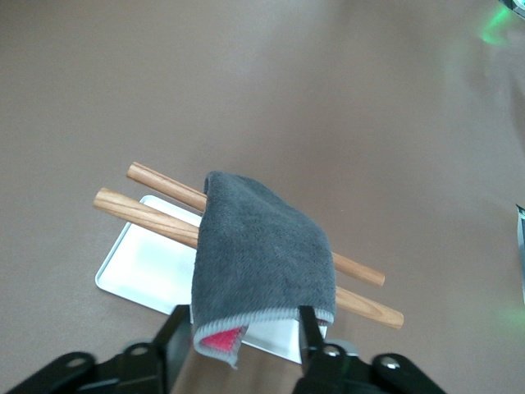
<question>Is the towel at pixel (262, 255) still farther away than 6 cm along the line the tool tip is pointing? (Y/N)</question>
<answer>N.</answer>
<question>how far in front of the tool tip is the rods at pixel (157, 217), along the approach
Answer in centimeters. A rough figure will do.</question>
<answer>5 cm.</answer>
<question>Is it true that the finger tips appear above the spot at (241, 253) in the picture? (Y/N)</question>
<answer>N.</answer>
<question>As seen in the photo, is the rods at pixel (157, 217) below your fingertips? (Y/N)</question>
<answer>N.</answer>
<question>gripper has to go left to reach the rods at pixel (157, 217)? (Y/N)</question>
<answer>Y.</answer>
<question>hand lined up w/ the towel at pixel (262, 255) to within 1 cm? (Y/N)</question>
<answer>N.</answer>
